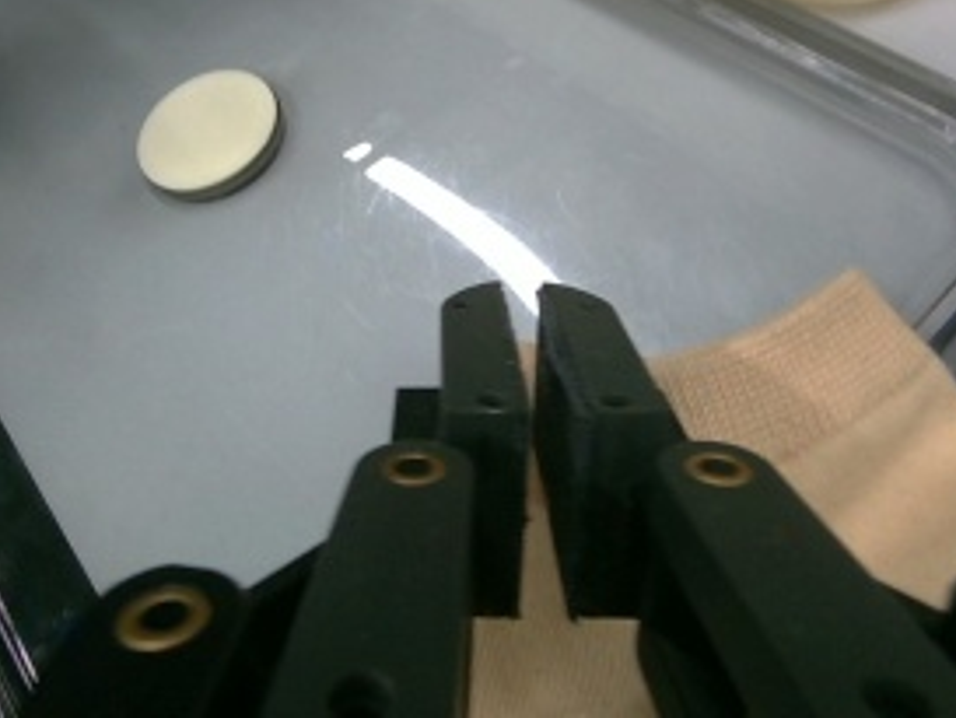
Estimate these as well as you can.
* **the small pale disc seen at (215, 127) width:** 1.3 inches
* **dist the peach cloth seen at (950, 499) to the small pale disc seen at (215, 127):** 6.2 inches
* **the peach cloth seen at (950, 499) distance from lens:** 4.0 inches
